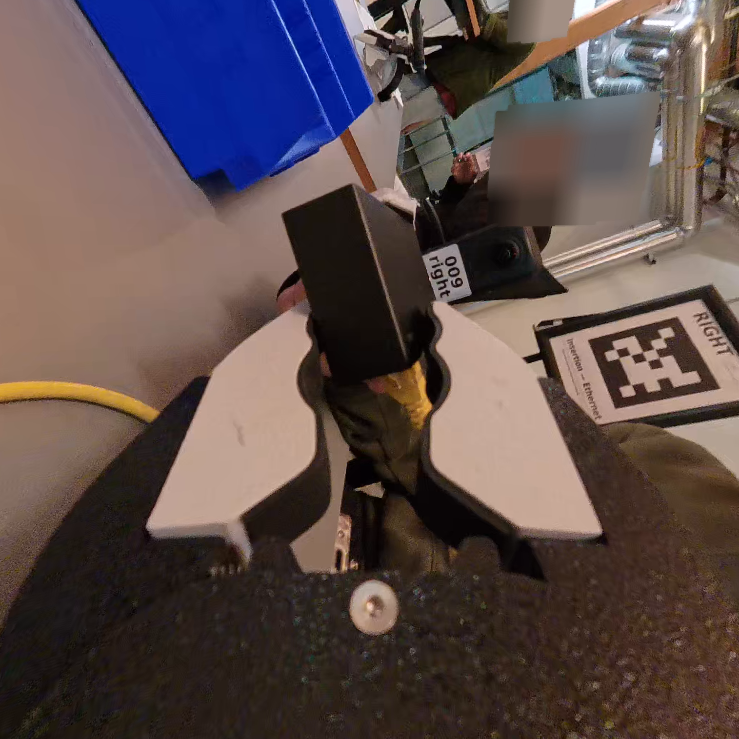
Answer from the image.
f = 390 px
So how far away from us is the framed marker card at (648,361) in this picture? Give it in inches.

Somewhere near 27.1 inches.

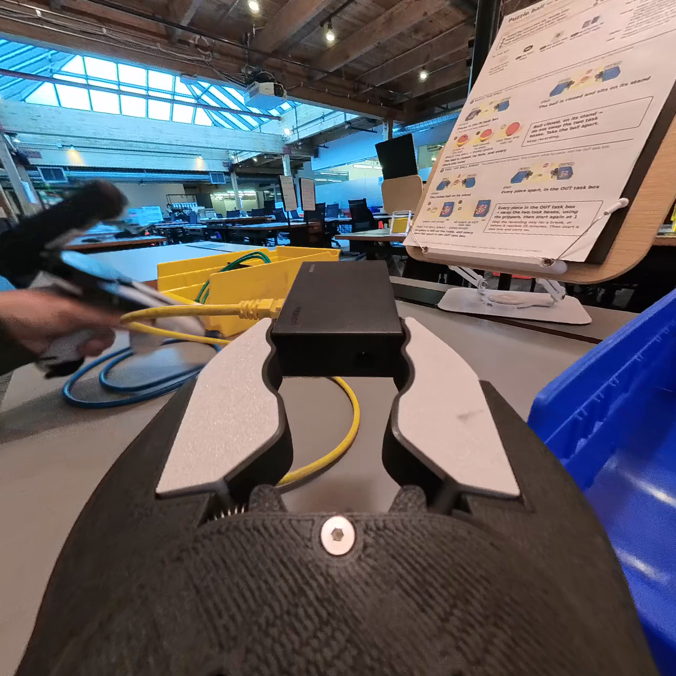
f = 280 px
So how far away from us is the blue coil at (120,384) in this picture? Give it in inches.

Somewhere near 13.1 inches.

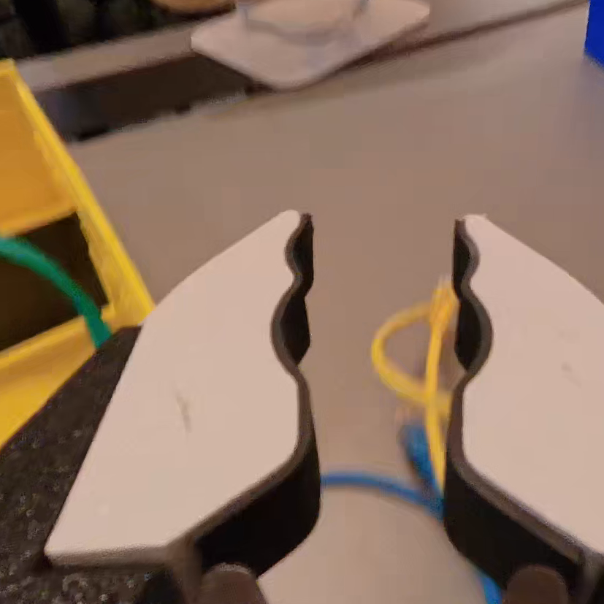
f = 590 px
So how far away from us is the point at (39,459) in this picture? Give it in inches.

Somewhere near 3.1 inches.

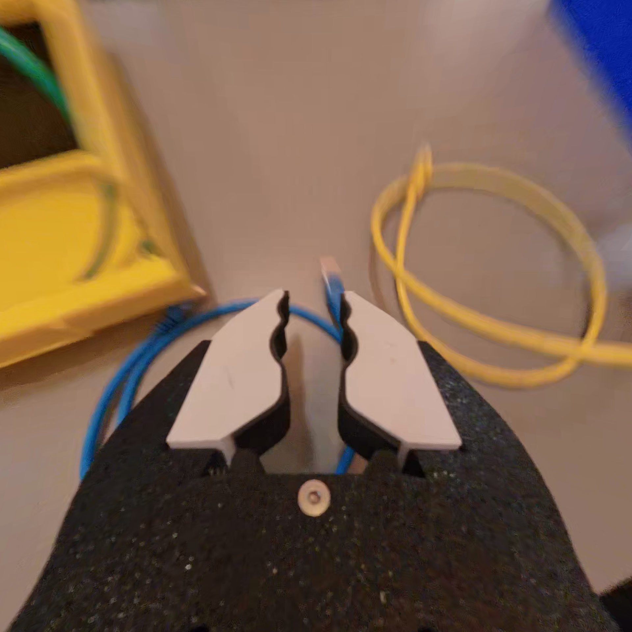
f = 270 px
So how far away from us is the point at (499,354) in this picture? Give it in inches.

Somewhere near 7.5 inches.

